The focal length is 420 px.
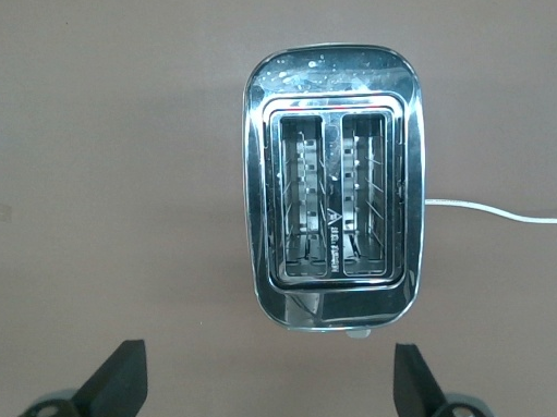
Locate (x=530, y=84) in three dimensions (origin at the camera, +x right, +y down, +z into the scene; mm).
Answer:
(312, -154, 500)

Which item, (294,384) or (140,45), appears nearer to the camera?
(140,45)

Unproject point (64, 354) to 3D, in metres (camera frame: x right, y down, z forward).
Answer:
(-0.296, 0.203, 0.603)

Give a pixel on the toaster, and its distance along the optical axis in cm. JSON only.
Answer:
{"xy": [331, 216], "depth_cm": 36.2}

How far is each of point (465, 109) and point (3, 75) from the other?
1.911 feet

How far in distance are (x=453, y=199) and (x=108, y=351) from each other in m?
0.510

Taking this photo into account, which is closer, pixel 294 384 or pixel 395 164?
pixel 395 164

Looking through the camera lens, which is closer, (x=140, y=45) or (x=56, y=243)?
(x=140, y=45)

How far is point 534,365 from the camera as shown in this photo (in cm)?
56.0

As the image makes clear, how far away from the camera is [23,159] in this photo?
22.04 inches

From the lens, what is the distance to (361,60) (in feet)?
1.109

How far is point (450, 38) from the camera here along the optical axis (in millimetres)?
498

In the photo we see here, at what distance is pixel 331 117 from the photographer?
348mm

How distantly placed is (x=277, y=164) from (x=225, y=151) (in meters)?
0.197

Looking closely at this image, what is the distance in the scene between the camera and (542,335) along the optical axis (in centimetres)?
55.2

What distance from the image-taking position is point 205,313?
1.902 feet

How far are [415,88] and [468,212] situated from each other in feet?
0.841

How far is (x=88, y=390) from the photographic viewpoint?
12.2cm
